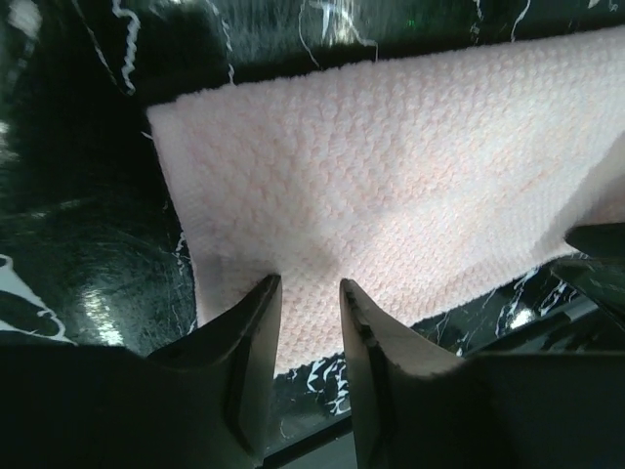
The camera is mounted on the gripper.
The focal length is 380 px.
Compared with the surface at (413,336), is the surface at (350,302) farther from the camera? Return JSON.
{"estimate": true}
what is distance between the surface at (350,302) and the surface at (413,336)
Answer in cm. Return JSON.
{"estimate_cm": 2.9}
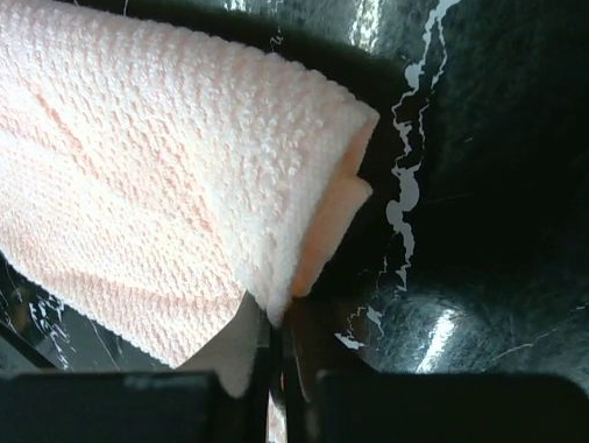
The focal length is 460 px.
Compared with the surface at (154,6), is the surface at (91,330) farther from the camera? Return JSON.
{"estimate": true}
what is distance between the surface at (91,330) and the surface at (463,183)
Answer in cm. Return JSON.
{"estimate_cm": 26.0}
